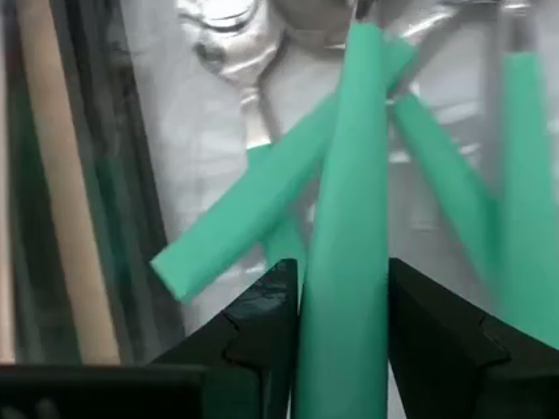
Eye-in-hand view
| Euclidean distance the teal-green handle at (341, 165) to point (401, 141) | 57mm |
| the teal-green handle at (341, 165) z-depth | 105mm |
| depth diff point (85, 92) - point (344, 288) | 88mm |
